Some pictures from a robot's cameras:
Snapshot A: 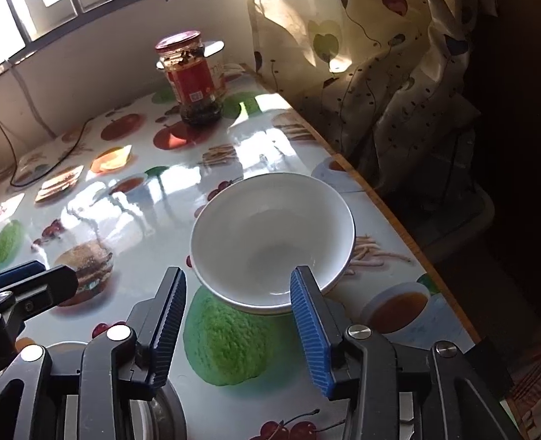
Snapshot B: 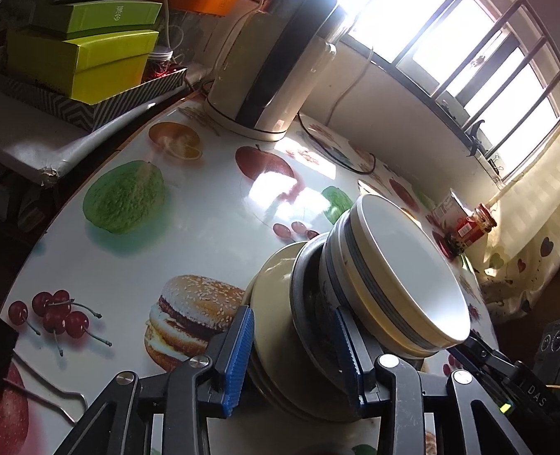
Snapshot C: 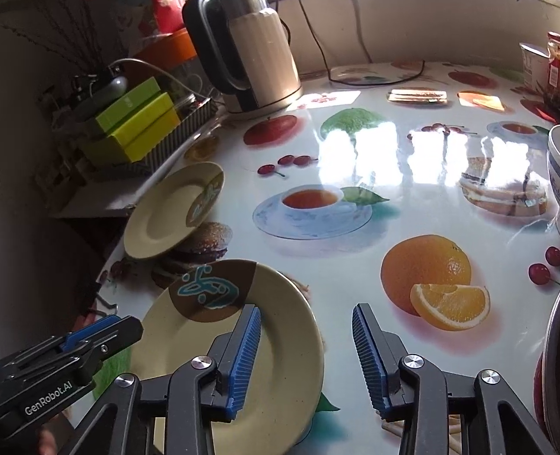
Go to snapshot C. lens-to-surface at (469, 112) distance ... 26.2 cm
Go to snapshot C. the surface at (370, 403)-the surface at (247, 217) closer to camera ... The surface at (370, 403)
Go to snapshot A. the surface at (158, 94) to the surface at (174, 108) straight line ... 10.4 cm
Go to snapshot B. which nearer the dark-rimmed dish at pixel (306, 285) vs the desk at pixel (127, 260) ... The dark-rimmed dish
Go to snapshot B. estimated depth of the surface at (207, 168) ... 26.6 cm
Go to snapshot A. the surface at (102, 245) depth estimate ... 29.5 cm
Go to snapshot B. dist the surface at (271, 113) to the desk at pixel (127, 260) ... 26.9 cm
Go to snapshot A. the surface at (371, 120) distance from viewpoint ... 48.3 cm
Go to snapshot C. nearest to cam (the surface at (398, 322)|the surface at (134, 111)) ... The surface at (398, 322)
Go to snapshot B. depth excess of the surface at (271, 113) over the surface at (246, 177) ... 4.5 cm
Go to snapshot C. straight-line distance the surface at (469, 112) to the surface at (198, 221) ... 35.7 cm
